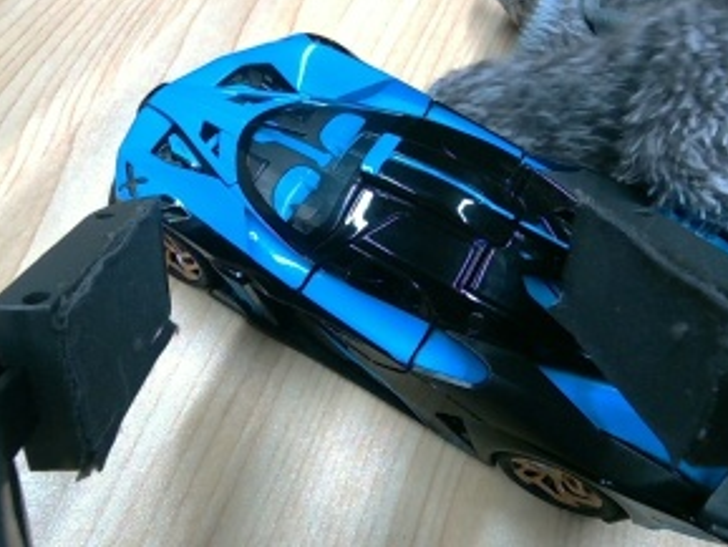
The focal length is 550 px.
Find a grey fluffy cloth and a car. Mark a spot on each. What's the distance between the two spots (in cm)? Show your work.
Grey fluffy cloth: pixel (648, 89), depth: about 10.6 cm
Car: pixel (369, 225), depth: about 10.2 cm
Offset across the image: about 6.1 cm
Depth offset = 10.6 - 10.2 = 0.4 cm
Straight-line distance = sqrt(offset across the image^2 + depth offset^2) = sqrt(6.1^2 + 0.4^2) = 6.1 cm
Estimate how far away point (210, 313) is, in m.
0.126
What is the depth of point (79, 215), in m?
0.137
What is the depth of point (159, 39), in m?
0.172
